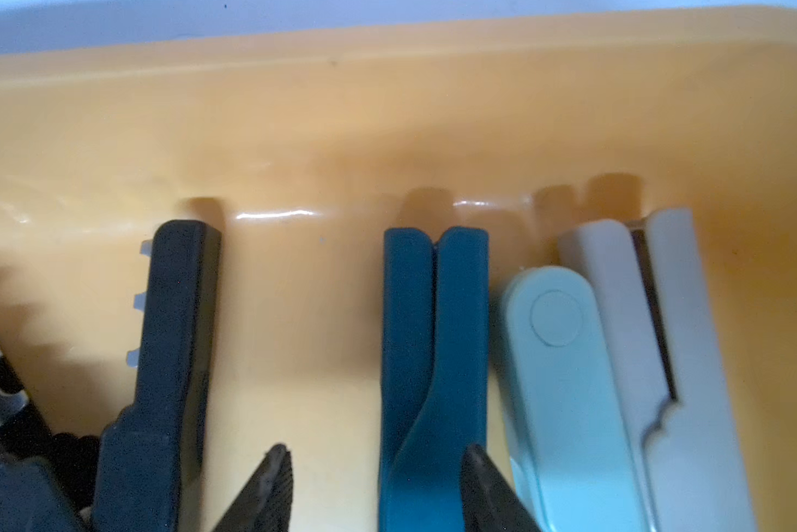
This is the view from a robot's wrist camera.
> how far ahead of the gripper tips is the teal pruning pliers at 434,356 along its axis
26 millimetres or so.
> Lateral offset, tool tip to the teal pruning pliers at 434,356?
I'd say 17 millimetres right.
